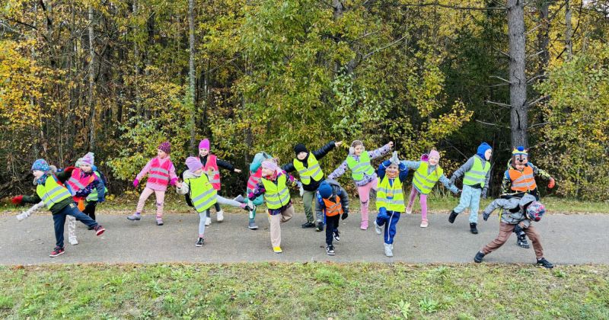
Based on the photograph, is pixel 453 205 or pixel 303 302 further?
pixel 453 205

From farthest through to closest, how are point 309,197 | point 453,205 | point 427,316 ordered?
point 453,205
point 309,197
point 427,316

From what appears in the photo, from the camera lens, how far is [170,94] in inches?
555

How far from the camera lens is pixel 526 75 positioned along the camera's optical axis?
20328 mm

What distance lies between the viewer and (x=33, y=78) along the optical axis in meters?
12.2

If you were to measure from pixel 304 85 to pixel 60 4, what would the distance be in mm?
8606

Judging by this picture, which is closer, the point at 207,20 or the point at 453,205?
the point at 453,205

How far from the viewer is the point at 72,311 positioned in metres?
5.80

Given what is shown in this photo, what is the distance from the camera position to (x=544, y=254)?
315 inches

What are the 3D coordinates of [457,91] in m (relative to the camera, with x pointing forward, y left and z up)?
(18.80, -6.44, 2.91)

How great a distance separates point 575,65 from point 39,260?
629 inches

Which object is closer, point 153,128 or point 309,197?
point 309,197

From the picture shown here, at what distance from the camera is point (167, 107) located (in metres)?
14.6

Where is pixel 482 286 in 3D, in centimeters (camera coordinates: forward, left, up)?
(653, -261, -185)

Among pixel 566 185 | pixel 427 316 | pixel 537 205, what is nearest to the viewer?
pixel 427 316

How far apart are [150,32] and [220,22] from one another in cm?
392

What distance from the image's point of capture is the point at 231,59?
1817 cm

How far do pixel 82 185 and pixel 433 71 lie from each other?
1255 cm

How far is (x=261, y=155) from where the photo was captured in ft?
30.5

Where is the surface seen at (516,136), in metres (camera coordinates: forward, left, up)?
(15.63, -7.44, 0.84)

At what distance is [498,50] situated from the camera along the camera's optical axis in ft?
57.3

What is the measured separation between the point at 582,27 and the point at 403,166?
60.5 feet

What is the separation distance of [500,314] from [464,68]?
14.8m
